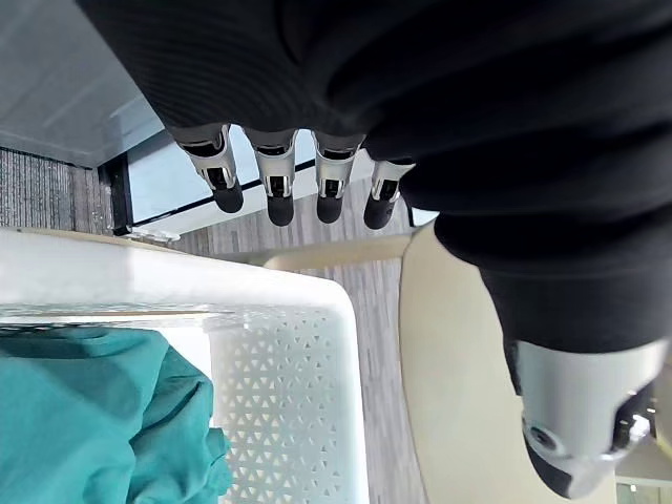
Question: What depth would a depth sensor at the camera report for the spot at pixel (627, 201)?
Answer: ~61mm

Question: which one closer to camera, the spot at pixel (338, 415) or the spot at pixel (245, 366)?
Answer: the spot at pixel (338, 415)

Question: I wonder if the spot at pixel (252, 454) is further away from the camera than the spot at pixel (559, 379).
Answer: yes

